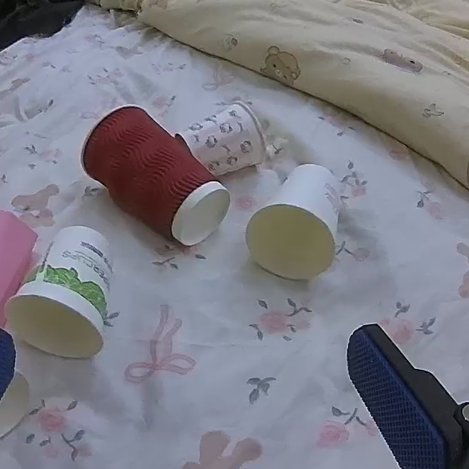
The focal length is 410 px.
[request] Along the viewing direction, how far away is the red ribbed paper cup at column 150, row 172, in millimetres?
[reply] About 341 millimetres.
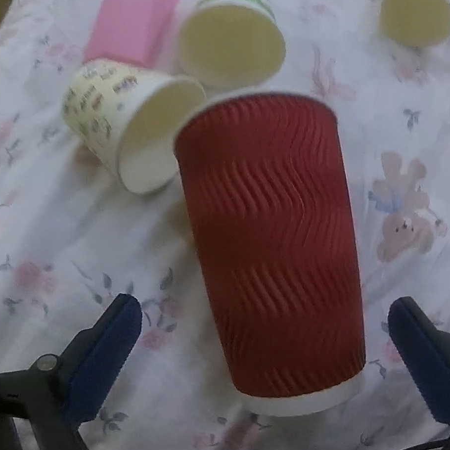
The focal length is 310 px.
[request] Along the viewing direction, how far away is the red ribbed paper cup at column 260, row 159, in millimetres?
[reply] About 114 millimetres.
